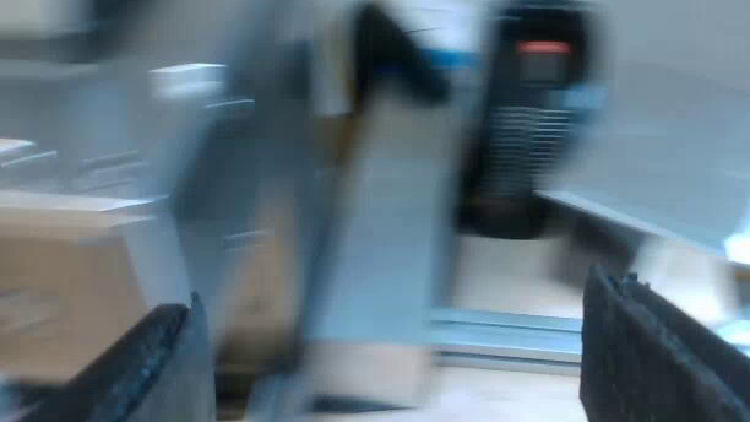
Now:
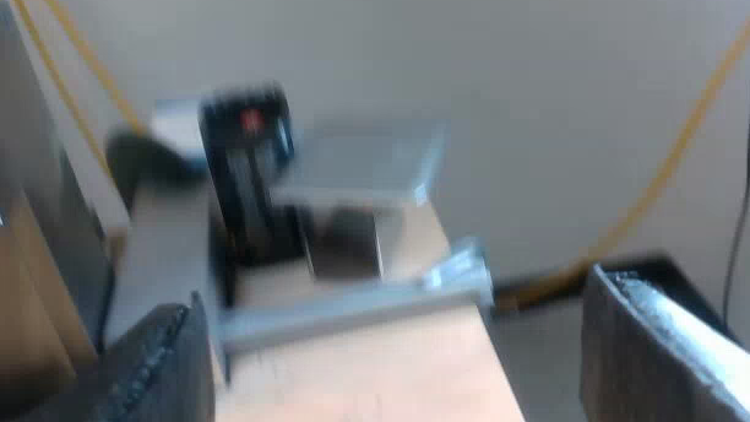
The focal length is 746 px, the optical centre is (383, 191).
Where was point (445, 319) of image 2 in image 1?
hidden
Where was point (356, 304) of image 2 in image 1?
hidden
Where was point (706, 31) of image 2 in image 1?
out of view
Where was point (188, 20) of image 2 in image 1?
out of view
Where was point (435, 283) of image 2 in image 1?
hidden
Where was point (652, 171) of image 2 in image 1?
out of view
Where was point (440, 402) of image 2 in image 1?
out of view
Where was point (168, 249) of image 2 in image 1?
[397, 204]
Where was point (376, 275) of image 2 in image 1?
hidden
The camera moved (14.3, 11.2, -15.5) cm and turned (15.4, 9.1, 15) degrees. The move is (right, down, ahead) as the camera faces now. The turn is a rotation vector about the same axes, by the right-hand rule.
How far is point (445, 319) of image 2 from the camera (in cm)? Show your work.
Same point in image 1: hidden, so can't triangulate
Estimated depth ≈ 67.2 cm
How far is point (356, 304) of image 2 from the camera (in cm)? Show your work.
Same point in image 1: hidden, so can't triangulate
Estimated depth ≈ 66.9 cm
